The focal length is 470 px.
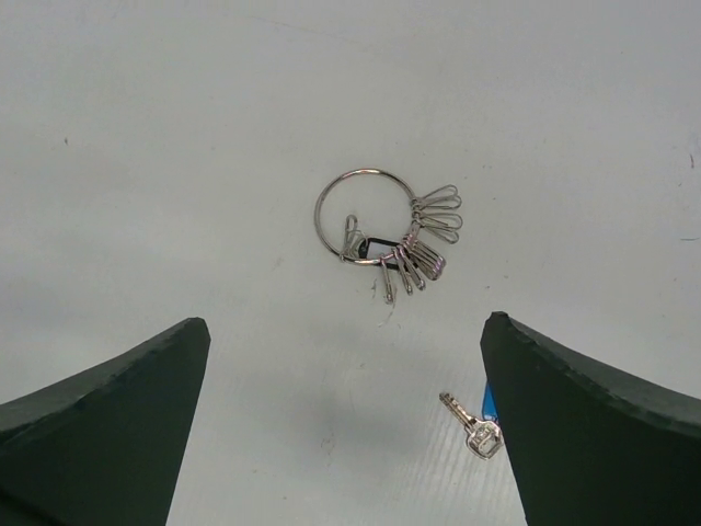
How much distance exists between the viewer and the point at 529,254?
36.4cm

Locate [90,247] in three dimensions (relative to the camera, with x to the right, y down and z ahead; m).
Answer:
(-0.214, -0.013, 0.385)

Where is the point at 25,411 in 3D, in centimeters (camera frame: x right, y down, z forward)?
(-5.3, 2.4, 7.6)

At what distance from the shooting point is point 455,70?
1.360 feet

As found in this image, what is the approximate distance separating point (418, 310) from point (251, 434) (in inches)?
5.98

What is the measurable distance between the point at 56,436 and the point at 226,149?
360 mm

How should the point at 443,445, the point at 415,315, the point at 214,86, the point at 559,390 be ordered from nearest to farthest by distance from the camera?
the point at 559,390
the point at 443,445
the point at 415,315
the point at 214,86

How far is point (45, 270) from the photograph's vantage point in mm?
382

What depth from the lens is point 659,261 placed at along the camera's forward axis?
0.357 m

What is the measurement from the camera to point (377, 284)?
14.33 inches

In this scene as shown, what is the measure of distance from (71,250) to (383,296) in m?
0.259

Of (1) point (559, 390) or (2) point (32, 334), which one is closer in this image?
(1) point (559, 390)

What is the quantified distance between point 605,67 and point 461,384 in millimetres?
300

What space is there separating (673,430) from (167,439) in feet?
0.345

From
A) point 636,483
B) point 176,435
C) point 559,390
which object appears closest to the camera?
point 636,483

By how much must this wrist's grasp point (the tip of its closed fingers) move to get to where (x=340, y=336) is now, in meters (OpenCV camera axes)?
(-0.006, 0.036, 0.205)

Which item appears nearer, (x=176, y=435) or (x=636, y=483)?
(x=636, y=483)

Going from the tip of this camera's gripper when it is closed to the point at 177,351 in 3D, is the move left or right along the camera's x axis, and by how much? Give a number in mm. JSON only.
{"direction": "left", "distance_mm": 43}

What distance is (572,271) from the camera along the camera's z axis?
35.8cm

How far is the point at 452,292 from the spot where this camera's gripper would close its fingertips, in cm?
22.5

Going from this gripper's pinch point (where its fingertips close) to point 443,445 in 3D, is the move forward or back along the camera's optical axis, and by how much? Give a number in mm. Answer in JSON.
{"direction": "forward", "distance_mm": 180}

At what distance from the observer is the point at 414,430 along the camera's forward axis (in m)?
0.333

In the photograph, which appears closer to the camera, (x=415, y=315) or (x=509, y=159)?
(x=415, y=315)

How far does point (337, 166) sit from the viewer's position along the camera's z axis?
394 millimetres

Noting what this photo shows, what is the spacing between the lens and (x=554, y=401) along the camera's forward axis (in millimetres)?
99

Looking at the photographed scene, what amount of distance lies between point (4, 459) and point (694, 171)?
1.508 ft

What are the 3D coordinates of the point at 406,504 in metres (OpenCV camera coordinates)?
(0.038, 0.165, 0.319)
